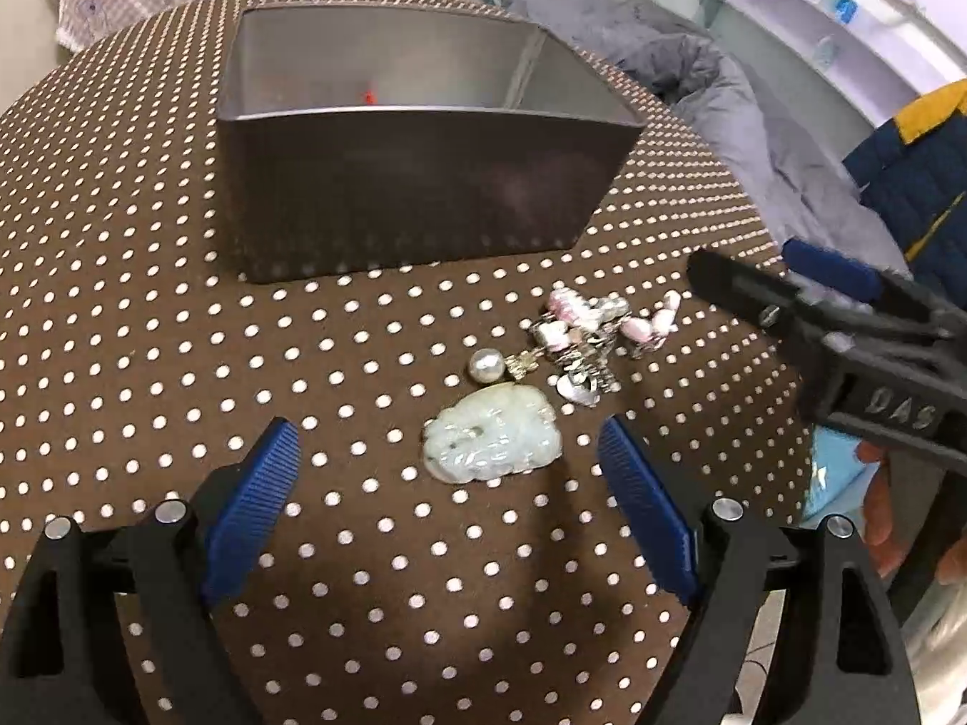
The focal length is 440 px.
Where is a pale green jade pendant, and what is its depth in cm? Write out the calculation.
Pixel: (492, 439)
Edges: (479, 390), (498, 478)
Size in pixels = √((498 - 479)² + (478 - 390)²) = 90 px
Real size ≈ 2.7 cm
Depth = focal length × real size / size in pixels = 440 × 2.7 / 90 = 13.2 cm
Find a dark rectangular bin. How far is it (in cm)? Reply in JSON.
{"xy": [419, 150], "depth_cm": 12.0}
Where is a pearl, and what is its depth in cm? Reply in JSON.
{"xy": [487, 364], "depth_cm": 14.1}
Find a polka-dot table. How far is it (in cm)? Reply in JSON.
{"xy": [90, 364], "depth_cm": 11.0}
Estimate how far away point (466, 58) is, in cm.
19.0
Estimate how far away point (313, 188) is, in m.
0.118
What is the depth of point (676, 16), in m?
1.239
